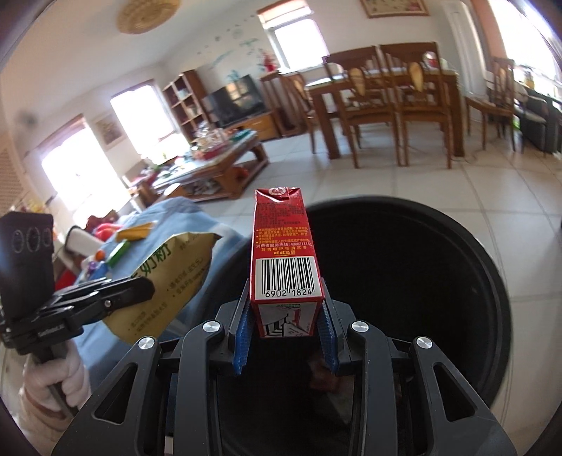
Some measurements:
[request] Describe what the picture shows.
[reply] A gripper holds a small red box over a large black container in a bright home, while a second gripper on the left holds a crumpled yellowish packet.
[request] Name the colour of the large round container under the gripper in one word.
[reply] Black
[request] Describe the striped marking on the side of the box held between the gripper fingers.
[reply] a black-and-white barcode
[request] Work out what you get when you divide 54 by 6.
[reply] 54 divided by 6 is 9.
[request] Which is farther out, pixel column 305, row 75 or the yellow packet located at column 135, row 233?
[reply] pixel column 305, row 75
